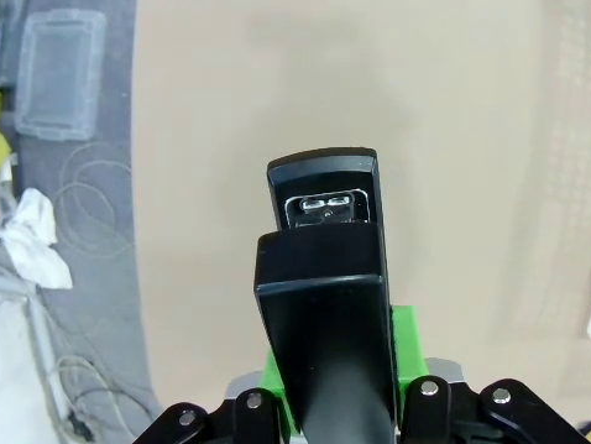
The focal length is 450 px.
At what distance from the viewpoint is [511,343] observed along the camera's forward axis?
0.37m

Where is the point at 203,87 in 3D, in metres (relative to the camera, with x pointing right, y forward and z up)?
(-0.071, 0.330, 0.103)

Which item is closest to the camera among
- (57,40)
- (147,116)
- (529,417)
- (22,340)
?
(529,417)

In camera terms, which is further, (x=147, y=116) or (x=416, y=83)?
(x=147, y=116)

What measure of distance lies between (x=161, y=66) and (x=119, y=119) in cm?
106.9

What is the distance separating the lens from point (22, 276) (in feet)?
4.69

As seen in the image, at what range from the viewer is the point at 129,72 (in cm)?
124.3

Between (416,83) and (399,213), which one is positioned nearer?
(416,83)

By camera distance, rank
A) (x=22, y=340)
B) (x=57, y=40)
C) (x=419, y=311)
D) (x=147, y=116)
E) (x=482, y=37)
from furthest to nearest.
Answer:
(x=22, y=340), (x=57, y=40), (x=419, y=311), (x=147, y=116), (x=482, y=37)

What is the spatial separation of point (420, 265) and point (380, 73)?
157 mm

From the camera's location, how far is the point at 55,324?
1522 millimetres

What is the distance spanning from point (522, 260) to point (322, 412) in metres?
0.30

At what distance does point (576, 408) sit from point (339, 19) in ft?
1.50

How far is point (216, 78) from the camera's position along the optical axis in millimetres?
328

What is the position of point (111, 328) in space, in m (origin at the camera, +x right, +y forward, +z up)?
(-0.663, 1.502, -0.384)

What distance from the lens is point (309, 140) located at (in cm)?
33.6

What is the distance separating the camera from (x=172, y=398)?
421 millimetres

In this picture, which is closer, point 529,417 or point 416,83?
point 529,417

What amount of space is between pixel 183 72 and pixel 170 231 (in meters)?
0.13

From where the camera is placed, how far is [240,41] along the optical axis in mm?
318

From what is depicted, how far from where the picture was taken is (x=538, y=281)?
35.5 centimetres

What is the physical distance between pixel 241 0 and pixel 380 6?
0.340 ft

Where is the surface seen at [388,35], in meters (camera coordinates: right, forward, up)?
(0.068, 0.308, 0.138)
